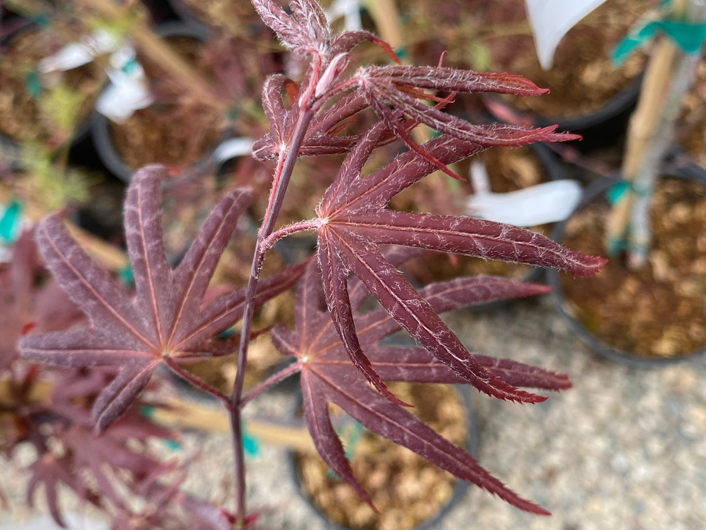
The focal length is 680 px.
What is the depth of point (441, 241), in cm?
17.1
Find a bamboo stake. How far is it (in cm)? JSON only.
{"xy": [639, 136], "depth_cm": 32.3}
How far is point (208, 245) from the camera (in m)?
0.20
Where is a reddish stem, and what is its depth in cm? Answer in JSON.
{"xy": [251, 292], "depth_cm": 18.6}
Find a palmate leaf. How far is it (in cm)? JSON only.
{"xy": [395, 367], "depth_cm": 20.0}
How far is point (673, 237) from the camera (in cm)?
41.2
